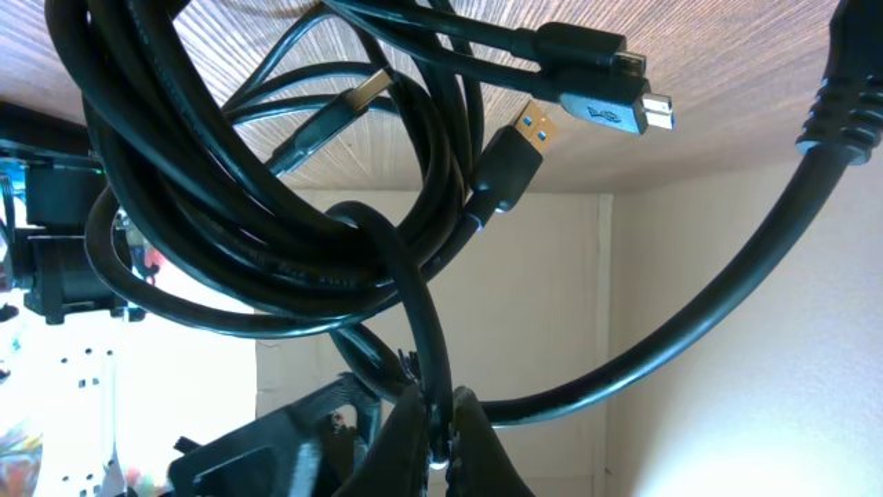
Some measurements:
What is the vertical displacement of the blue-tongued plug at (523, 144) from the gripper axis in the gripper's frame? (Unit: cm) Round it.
Offset is 4 cm up.
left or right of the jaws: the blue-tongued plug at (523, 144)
Easy: right.
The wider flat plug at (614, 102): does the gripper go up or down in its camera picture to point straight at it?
Up, toward the wider flat plug at (614, 102).
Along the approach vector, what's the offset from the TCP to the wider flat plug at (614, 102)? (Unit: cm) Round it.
4 cm or so.
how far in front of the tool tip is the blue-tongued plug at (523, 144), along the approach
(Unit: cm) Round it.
Around 6 cm to go.
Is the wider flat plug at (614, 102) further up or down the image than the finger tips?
In the image, the wider flat plug at (614, 102) appears further up.
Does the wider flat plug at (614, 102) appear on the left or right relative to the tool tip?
Right, judging by the image.
